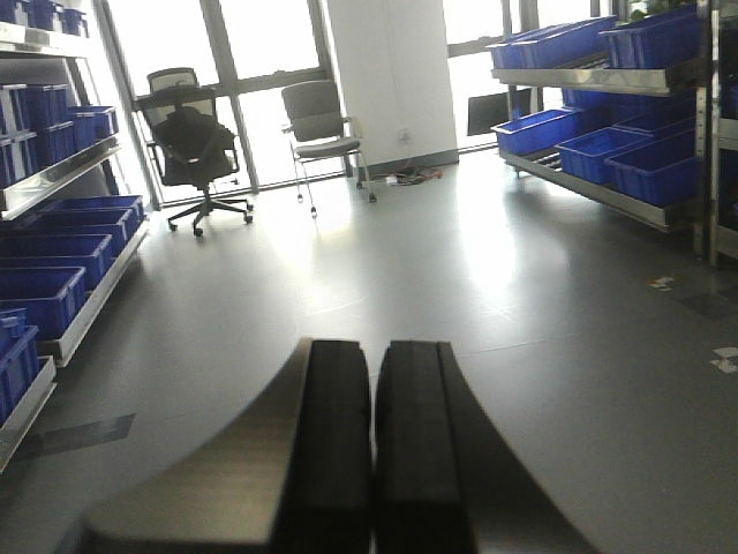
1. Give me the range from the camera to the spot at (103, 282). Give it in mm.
2554 millimeters
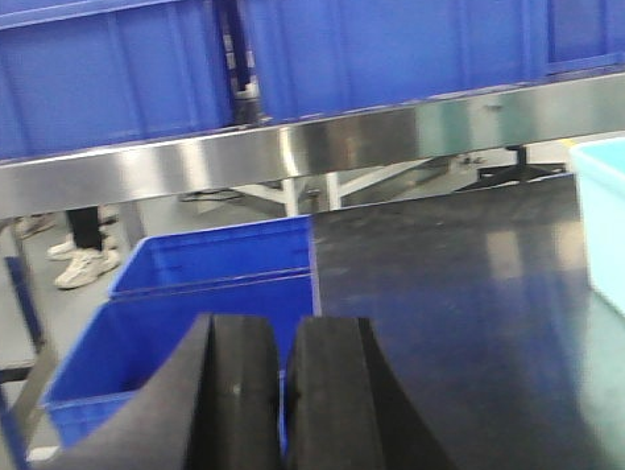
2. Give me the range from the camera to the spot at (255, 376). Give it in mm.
102 millimeters
